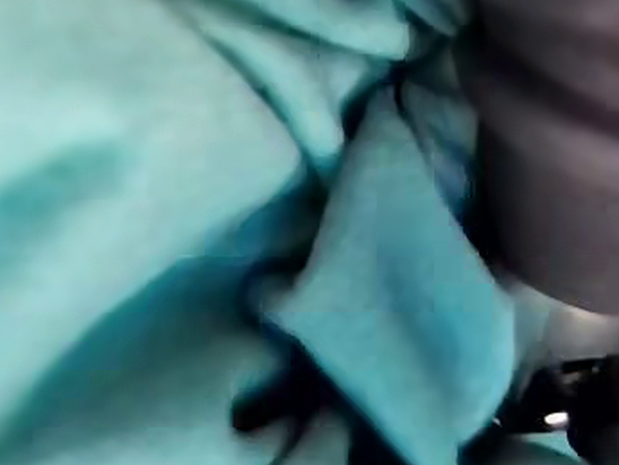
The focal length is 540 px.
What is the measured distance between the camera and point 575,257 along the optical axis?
62 mm

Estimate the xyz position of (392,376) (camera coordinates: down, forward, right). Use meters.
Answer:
(0.015, 0.059, 0.009)

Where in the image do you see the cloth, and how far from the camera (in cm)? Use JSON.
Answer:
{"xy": [70, 97], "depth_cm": 4.9}

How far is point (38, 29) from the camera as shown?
4.7 centimetres

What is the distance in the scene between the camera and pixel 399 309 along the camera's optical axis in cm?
6.0

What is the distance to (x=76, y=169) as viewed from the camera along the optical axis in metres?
0.051

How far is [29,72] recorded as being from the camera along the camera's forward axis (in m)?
0.047

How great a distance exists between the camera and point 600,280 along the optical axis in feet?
0.207

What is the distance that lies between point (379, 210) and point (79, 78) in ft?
0.102

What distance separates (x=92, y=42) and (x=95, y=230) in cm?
1.6

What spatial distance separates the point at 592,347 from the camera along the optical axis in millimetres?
71

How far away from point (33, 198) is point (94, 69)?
0.040ft

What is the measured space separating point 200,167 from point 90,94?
0.036 feet

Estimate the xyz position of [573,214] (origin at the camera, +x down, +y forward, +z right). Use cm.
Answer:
(-0.2, 5.9, 3.0)

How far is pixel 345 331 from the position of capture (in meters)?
0.058
